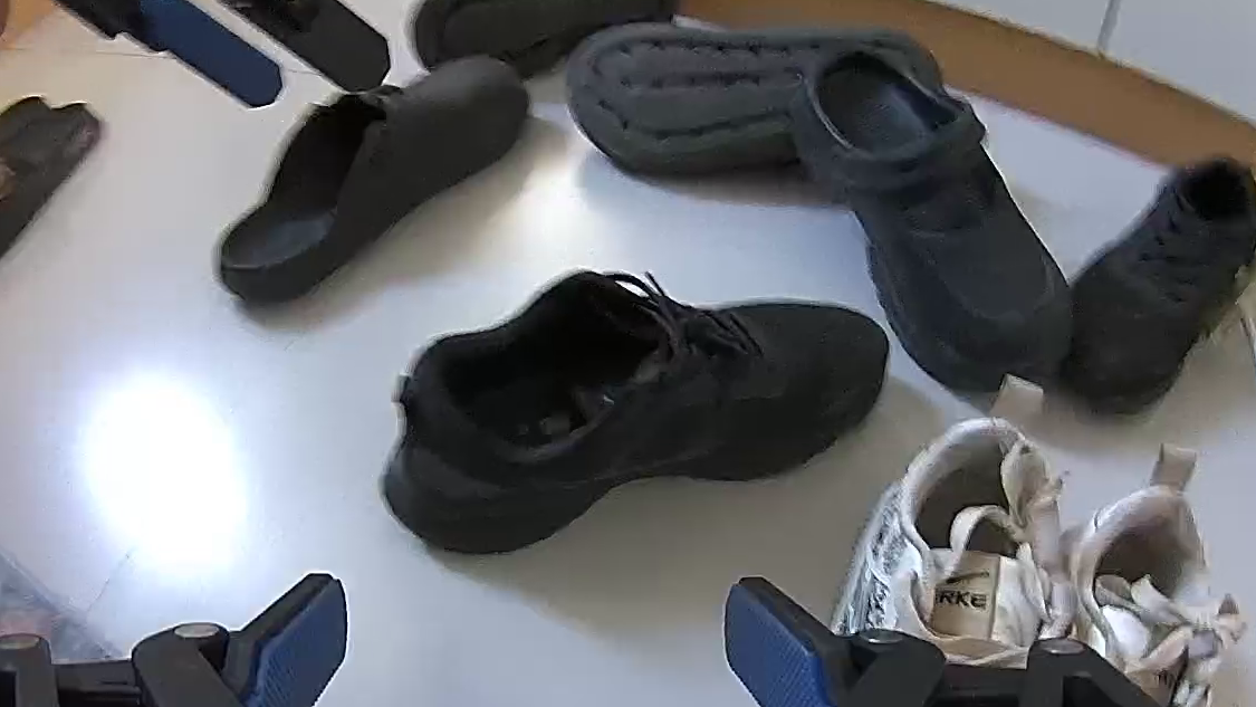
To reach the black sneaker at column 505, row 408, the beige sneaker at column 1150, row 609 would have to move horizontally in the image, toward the left.
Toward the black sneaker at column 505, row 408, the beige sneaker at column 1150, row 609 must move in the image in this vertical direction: up.
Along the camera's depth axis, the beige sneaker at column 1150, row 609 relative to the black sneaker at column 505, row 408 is closer.
